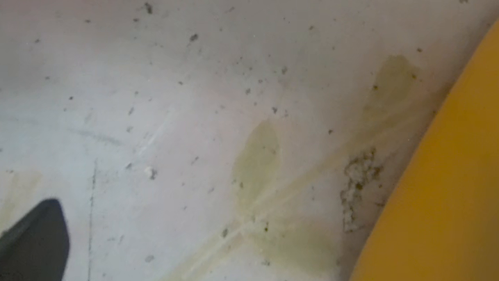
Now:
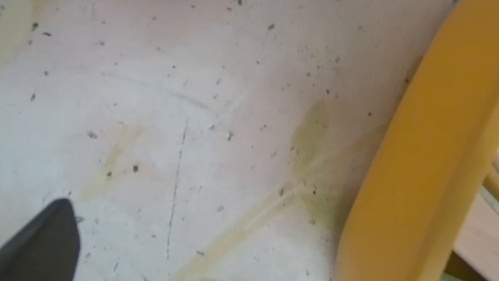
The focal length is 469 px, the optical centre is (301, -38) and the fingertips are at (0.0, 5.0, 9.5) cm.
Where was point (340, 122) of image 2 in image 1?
[293, 145]
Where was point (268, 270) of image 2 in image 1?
out of view
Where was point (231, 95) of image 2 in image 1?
[150, 126]
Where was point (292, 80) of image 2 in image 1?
[227, 100]
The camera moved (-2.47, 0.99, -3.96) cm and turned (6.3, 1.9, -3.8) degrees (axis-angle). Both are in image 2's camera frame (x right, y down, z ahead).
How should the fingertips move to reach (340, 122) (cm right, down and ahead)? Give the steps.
Same point in image 1: (293, 145)
Lens distortion: small
With the camera's turn undone = (293, 145) rotated by (-6.3, -1.9, 3.8) degrees = (262, 206)
Shift in y = 206 − 122 = 84 px
Pixels from centre = 206 − (-38) = 244 px
Depth = (focal length × move down − pixels from centre × move ahead) / shift = (469 × 0.99 − 244 × (-3.96)) / 84 = (464.31 − (-966.24)) / 84 = 1430.55 / 84 = 17.0 cm
Right of the camera ≈ 1.4 cm
Down from the camera ≈ 5.4 cm
From the fingertips = (right, down, depth) − fingertips = (1.4, 5.4, 17.0) − (0.0, 5.0, 9.5) = (1.4, 0.4, 7.5) cm
Between the fingers? no
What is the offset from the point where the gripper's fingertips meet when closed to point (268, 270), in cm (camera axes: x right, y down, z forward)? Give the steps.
Same point in image 1: out of view, so can't triangulate
Depth by eye ≈ 16.4 cm
Right of the camera ≈ -1.1 cm
Down from the camera ≈ 10.1 cm
From the fingertips = (right, down, depth) − fingertips = (-1.1, 10.1, 16.4) − (0.0, 5.0, 9.5) = (-1.1, 5.1, 6.9) cm
Between the fingers? no
